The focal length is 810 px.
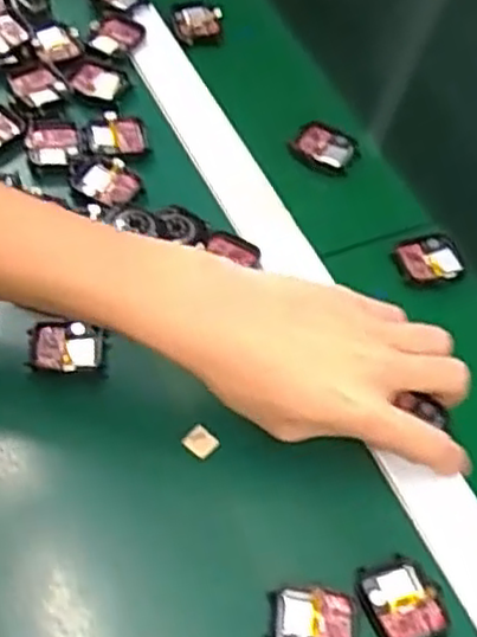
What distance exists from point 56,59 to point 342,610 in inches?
17.64

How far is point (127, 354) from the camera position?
49.0 cm

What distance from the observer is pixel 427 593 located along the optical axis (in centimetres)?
42.5

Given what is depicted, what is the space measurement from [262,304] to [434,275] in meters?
0.204

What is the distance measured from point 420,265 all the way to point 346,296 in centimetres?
14.1

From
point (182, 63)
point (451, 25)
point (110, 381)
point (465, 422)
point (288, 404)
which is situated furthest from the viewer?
point (451, 25)

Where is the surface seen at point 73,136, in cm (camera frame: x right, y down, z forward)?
(-11.7, -12.8, 57.8)

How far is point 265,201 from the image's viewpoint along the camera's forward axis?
65.3 centimetres

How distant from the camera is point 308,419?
42.2 centimetres

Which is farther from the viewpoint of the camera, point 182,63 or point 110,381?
point 182,63

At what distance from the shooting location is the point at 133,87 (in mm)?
618

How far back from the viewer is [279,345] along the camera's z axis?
1.309 feet

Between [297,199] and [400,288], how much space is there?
9.6 cm

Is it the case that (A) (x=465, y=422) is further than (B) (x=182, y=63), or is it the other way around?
(B) (x=182, y=63)

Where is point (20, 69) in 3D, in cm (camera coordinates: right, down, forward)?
(-16.2, -18.3, 60.3)

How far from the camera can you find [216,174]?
2.159 feet

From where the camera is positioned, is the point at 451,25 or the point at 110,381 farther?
the point at 451,25

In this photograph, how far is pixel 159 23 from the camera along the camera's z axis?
66.0 cm

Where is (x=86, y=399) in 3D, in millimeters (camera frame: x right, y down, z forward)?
(-91, 48, 476)

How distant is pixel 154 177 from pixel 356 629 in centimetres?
32.2

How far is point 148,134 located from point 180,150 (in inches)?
1.03

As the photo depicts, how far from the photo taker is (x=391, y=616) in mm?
417

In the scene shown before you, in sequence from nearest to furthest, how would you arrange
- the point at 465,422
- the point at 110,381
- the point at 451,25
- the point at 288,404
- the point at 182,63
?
the point at 288,404
the point at 110,381
the point at 465,422
the point at 182,63
the point at 451,25
